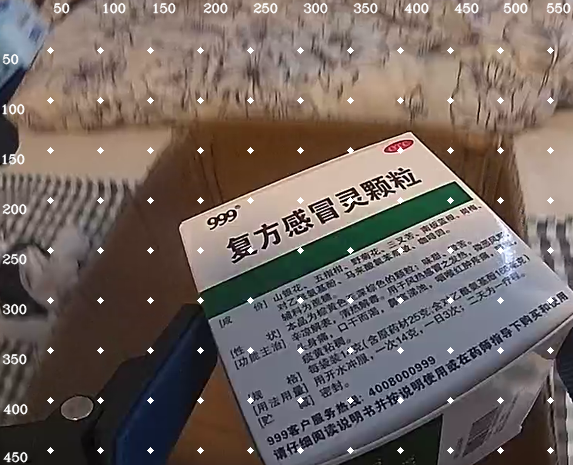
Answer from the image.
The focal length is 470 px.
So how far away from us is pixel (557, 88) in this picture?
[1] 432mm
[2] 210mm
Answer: [1] 432mm
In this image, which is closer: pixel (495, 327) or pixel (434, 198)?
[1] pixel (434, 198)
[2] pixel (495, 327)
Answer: [2] pixel (495, 327)
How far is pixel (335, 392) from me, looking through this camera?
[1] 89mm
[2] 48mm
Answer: [1] 89mm
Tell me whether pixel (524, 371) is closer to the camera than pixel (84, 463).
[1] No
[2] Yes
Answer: [1] No
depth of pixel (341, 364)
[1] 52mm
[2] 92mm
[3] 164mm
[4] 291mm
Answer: [2] 92mm
